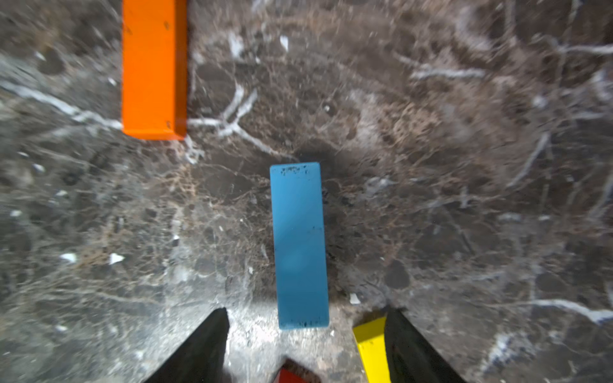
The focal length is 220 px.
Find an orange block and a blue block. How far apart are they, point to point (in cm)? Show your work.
Orange block: at (154, 19), depth ≈ 12.0 cm
Blue block: at (294, 178), depth ≈ 12.0 cm
Difference in the image plane ≈ 11.4 cm
Depth difference = 12.0 - 12.0 = 0.0 cm
Distance = sqrt(difference in the image plane^2 + depth difference^2) = sqrt(11.4^2 + 0.0^2) = 11.4 cm
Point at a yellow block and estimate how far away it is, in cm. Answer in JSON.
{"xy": [367, 333], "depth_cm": 12.7}
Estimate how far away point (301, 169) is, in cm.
12.1
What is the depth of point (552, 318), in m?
0.137
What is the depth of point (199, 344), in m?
0.072
